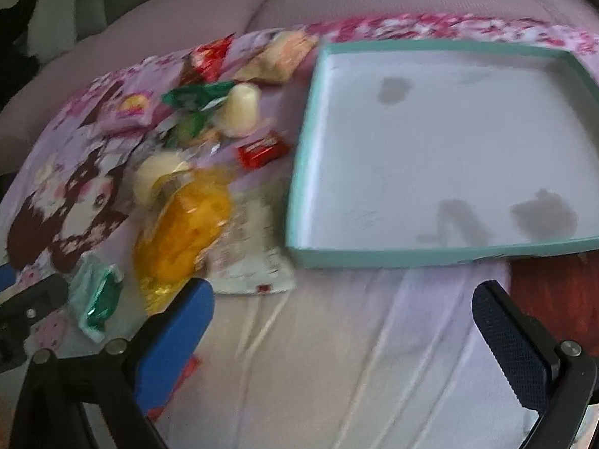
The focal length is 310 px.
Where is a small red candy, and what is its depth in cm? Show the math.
Location: (262, 151)
Opposite edges: (238, 162), (284, 140)
Span in the image = √((284 − 238)² + (162 − 140)²) = 51 px
Real span ≈ 4.0 cm
Depth = focal length × real span ÷ span in the image = 310 × 4.0 ÷ 51 = 24.3 cm
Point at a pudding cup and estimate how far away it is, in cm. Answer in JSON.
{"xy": [241, 107], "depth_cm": 25.9}
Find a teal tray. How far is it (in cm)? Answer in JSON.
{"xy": [477, 253], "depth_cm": 15.4}
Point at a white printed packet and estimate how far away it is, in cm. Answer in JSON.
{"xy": [255, 243], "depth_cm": 19.1}
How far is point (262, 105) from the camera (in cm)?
27.3
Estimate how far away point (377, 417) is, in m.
0.12
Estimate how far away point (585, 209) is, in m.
0.16
